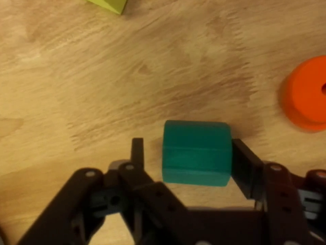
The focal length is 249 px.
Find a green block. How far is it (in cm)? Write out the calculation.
Pixel: (196, 153)
Edges: (162, 151), (232, 155)
Size in the image = sqrt((232 - 162)**2 + (155 - 151)**2) = 70 px
Real size ~ 3.8 cm
Depth = focal length * real size / size in the image = 249 * 3.8 / 70 = 13.5 cm
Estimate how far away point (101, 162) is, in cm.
18.9
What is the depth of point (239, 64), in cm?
16.1
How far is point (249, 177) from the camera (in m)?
0.13
